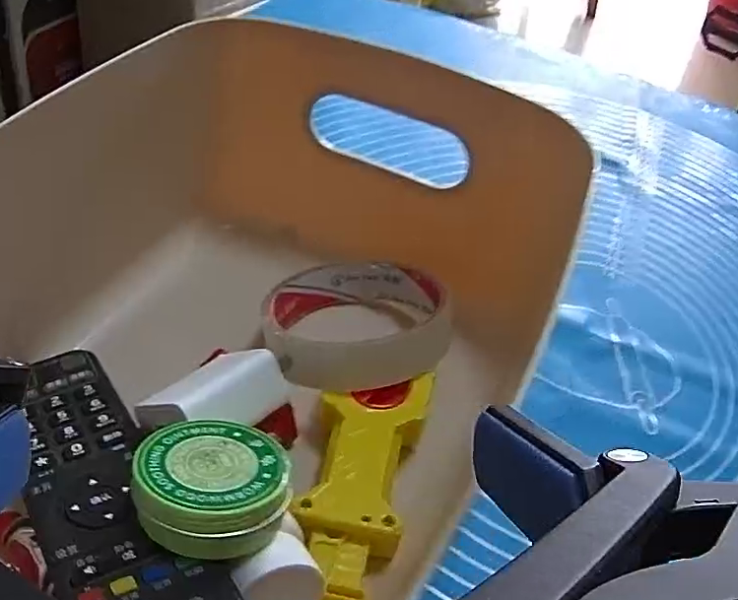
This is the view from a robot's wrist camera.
From the lens, the white charger at <218, 385> is about 25.0 centimeters away.
In this photo, of the green ointment tin at <213, 489> and the cream bin at <119, 164>, the more distant one is the cream bin.
The range from the camera to the white bottle at <282, 567> is 20.6 centimeters.
Between the black remote at <80, 439> and the spot at <651, 509>, the one more in the foreground is the spot at <651, 509>.
